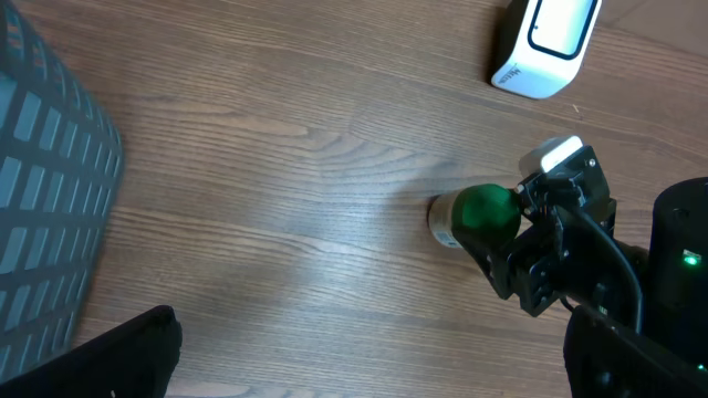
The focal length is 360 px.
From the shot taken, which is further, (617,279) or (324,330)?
(324,330)

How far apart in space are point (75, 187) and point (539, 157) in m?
0.327

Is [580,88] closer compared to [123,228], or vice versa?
[123,228]

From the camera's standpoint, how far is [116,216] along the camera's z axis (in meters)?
0.362

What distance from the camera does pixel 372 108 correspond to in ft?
1.413

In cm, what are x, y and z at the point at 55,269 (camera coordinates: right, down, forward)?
(-21.1, 4.8, 25.0)

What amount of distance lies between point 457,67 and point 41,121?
42.2 cm

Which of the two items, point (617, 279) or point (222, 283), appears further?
point (222, 283)

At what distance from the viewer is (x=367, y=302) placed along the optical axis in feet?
1.331

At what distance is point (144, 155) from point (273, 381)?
27.4cm

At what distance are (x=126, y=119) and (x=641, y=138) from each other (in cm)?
66.5

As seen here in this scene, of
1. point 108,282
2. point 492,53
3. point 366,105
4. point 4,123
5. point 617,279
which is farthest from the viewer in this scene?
point 492,53

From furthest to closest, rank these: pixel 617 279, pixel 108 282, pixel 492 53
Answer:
pixel 492 53
pixel 108 282
pixel 617 279

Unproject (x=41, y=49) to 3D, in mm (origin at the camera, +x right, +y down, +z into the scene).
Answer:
(-179, -86, 202)

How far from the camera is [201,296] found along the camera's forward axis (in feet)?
1.214

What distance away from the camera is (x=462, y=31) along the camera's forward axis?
46.8 centimetres

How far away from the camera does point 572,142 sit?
0.248 m

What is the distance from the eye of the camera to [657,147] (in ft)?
1.697

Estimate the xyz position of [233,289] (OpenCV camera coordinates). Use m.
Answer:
(-0.129, 0.093, 0.378)

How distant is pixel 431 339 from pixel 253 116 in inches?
12.86

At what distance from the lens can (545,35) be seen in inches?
16.17

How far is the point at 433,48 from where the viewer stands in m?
0.456

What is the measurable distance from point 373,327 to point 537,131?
33.2 centimetres
